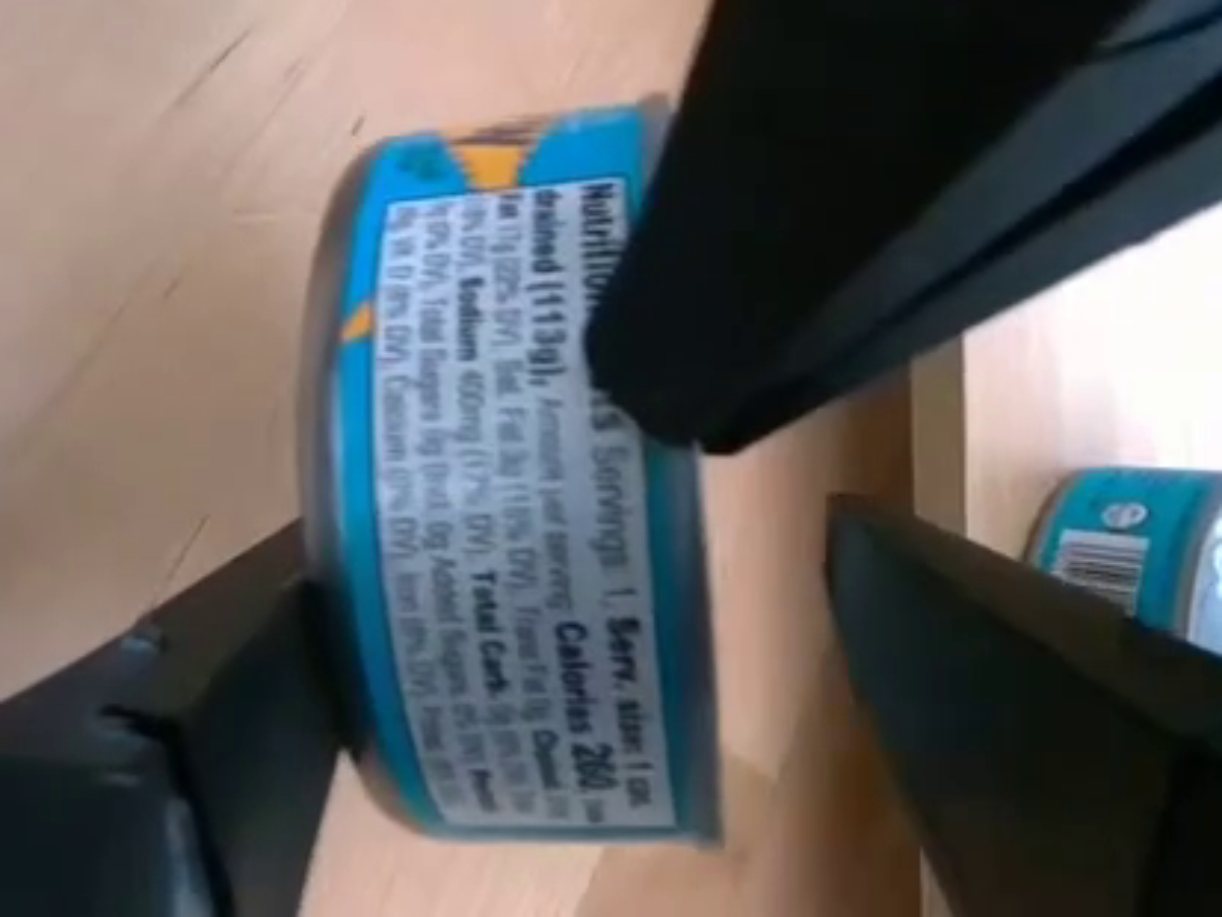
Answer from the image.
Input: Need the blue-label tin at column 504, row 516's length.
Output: 6.7 centimeters.
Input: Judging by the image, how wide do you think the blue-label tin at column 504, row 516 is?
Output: 3.3 centimeters.
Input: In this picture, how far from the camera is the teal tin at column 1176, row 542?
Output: 19.7 centimeters.
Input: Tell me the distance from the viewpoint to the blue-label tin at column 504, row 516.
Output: 7.9 centimeters.
